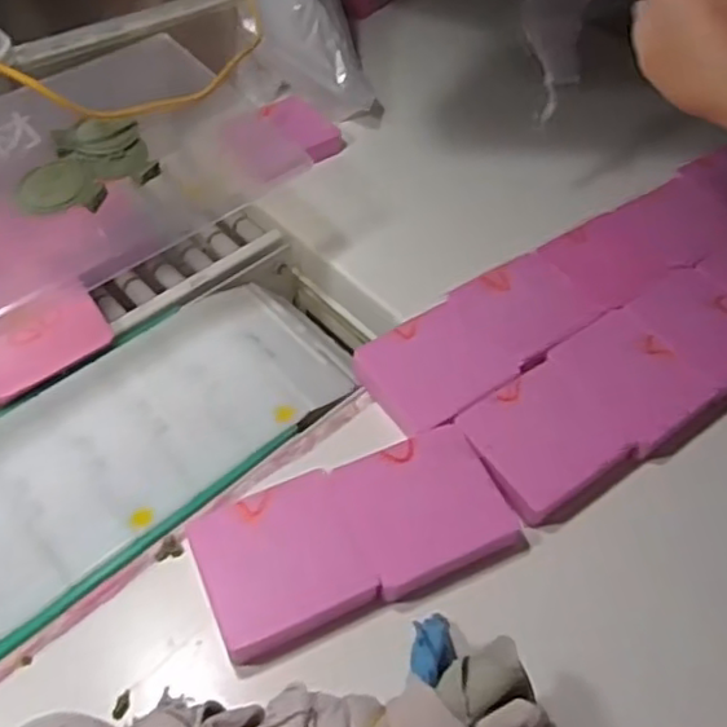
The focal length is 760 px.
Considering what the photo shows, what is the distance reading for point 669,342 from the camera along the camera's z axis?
495 millimetres

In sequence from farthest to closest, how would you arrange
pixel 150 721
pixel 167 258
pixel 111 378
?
pixel 167 258 → pixel 111 378 → pixel 150 721

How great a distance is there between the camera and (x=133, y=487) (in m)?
0.417

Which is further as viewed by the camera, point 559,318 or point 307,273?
point 307,273

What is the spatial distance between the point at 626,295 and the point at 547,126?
0.614 ft

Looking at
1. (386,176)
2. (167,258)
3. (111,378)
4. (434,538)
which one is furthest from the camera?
(386,176)

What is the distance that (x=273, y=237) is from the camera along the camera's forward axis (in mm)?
555

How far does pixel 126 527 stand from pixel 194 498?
37 millimetres

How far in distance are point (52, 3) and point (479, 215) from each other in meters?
0.425

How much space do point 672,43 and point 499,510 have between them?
24.9 centimetres

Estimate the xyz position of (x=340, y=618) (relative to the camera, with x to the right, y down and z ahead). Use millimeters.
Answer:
(-12, 119, 392)

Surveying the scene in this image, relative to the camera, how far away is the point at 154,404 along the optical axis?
1.479ft

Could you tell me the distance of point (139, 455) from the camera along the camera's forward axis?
1.406 feet

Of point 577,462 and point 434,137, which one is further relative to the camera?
point 434,137

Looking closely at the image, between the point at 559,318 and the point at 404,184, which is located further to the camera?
the point at 404,184

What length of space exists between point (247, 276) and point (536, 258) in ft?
0.660

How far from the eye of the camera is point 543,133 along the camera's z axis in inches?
24.59

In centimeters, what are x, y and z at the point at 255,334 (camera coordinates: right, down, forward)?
(-6.9, -2.1, 48.6)

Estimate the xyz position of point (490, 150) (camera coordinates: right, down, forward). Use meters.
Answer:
(0.107, -0.183, 0.633)

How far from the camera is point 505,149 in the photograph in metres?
0.633

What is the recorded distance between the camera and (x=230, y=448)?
440 millimetres

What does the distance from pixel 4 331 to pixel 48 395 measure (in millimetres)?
46

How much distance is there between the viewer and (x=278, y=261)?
0.551 meters
